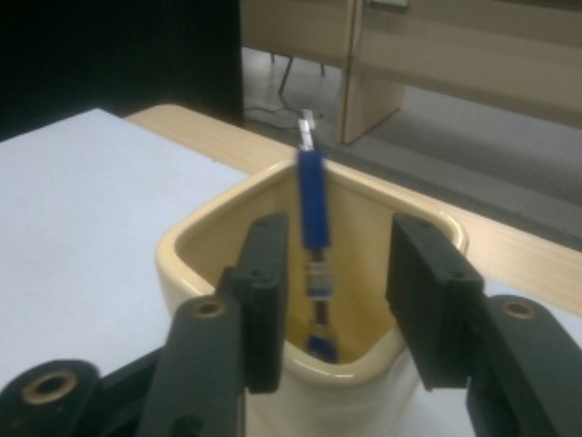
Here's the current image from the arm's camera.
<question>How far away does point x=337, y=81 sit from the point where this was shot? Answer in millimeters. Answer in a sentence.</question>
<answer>In camera coordinates, point x=337, y=81 has a depth of 2377 mm.</answer>
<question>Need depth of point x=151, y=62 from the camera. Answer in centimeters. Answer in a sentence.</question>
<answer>Measured from the camera, point x=151, y=62 is 120.6 cm away.</answer>
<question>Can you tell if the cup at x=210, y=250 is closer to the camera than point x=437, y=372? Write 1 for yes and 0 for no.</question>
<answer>0</answer>
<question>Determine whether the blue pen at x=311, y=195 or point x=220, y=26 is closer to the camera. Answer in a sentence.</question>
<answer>Between the blue pen at x=311, y=195 and point x=220, y=26, the lens is nearest to the blue pen at x=311, y=195.</answer>
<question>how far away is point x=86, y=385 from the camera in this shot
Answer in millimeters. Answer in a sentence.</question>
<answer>Point x=86, y=385 sits 55 mm from the camera.</answer>
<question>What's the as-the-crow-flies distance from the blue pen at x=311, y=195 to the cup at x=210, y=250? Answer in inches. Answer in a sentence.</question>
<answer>The segment joining the blue pen at x=311, y=195 and the cup at x=210, y=250 has a length of 1.6 in.</answer>
